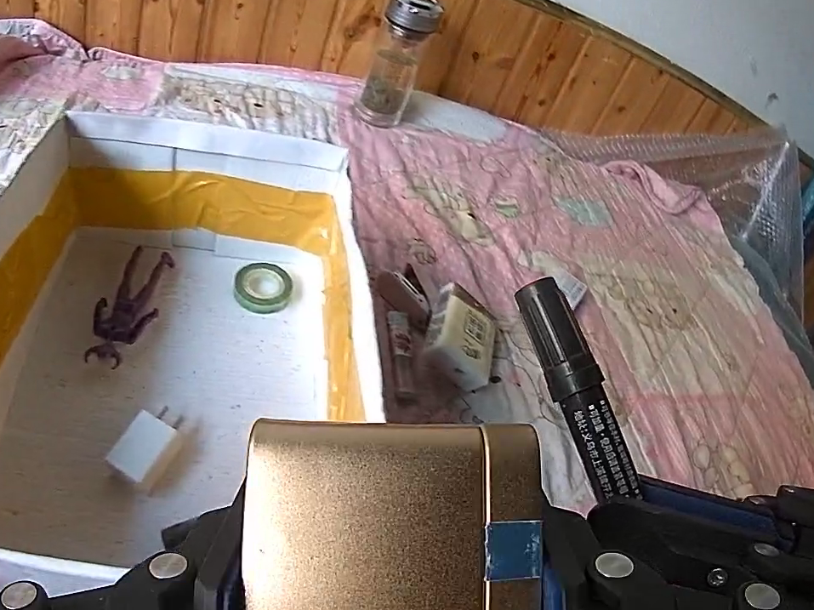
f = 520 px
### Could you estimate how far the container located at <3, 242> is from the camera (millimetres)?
251 mm

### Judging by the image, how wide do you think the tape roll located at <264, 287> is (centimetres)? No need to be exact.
5 cm

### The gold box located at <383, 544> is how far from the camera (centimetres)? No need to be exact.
8 cm

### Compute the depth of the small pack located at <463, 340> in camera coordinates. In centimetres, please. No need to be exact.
40 cm

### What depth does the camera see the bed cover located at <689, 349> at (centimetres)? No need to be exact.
56 cm

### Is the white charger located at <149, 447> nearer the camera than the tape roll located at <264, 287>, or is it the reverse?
the white charger

